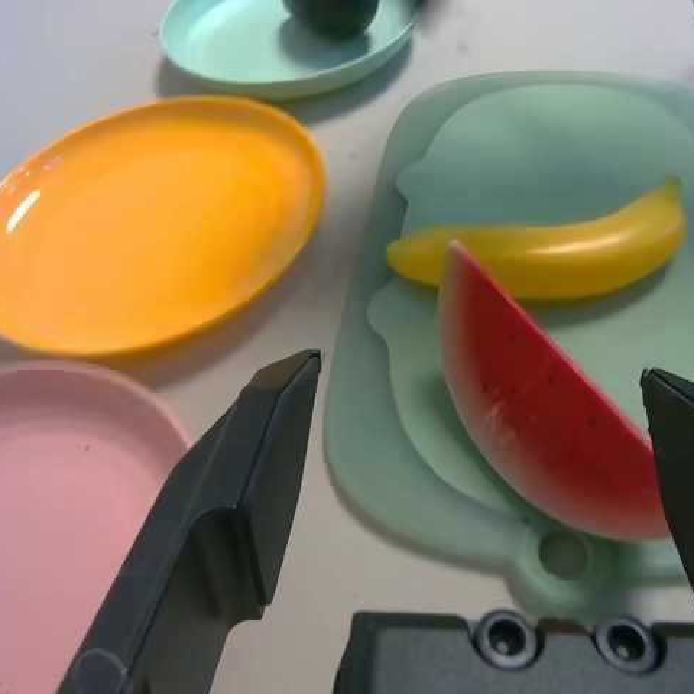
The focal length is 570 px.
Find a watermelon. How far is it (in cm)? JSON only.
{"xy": [541, 422], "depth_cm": 17.0}
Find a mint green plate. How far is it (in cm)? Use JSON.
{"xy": [242, 46], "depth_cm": 41.2}
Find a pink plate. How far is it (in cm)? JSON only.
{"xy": [75, 448], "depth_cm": 22.7}
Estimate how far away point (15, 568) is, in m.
0.204
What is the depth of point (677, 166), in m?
0.295
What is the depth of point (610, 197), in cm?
28.8
